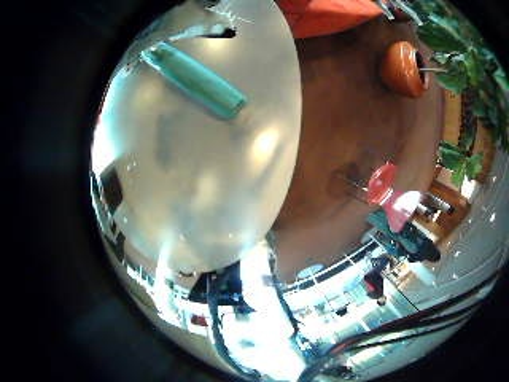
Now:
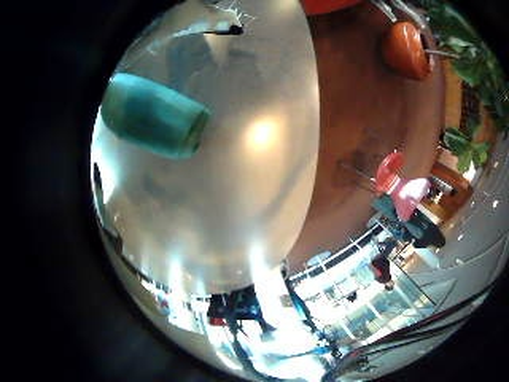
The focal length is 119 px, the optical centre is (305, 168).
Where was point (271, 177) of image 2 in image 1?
[268, 141]
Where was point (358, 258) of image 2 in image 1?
[351, 274]
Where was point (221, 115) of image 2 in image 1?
[248, 103]
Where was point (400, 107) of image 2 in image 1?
[396, 124]
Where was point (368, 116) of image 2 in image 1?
[363, 131]
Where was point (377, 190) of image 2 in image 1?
[370, 201]
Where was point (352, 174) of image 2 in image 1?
[346, 186]
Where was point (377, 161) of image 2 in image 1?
[371, 173]
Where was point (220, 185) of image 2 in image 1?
[238, 140]
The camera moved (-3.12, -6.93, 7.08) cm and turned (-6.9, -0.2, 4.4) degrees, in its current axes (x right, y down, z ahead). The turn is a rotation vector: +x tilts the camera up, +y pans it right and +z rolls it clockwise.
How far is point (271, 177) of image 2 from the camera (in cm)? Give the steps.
In image 1: (268, 141)
Lens distortion: small
Without the rotation = (268, 141) rotated by (6.9, 0.2, -4.4) degrees = (265, 129)
Parallax in y = 129 - 177 = -48 px
Pixels from centre = 129 - 168 = -39 px
Depth = (focal length · move down - pixels from centre · move ahead) / parallax = (119 · (-6.93) - (-39) · 7.08) / (-48) = (-824.67 - (-276.12)) / (-48) = -548.55 / (-48) = 11.4 cm
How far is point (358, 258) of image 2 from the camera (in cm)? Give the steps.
In image 1: (351, 274)
Lens distortion: too large to triangulate
Depth ≈ 246.1 cm
